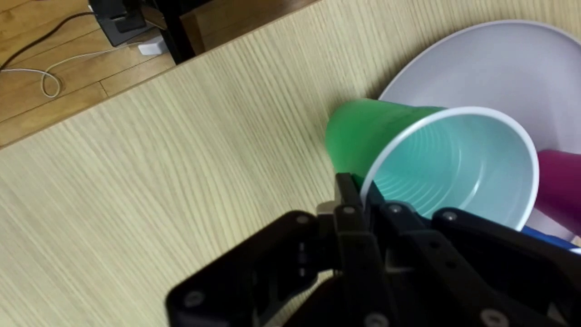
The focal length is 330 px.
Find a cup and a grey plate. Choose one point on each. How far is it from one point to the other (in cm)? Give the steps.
Cup: at (557, 203), depth ≈ 28.0 cm
Grey plate: at (503, 66), depth ≈ 28.8 cm
Gap in the image plane ≈ 12.5 cm
Depth gap = 28.8 − 28.0 = 0.8 cm
Distance = √(gap in the image plane² + depth gap²) = √(12.5² + 0.8²) = 12.5 cm
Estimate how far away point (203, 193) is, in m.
0.28
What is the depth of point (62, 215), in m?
0.27
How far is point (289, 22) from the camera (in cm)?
25.8
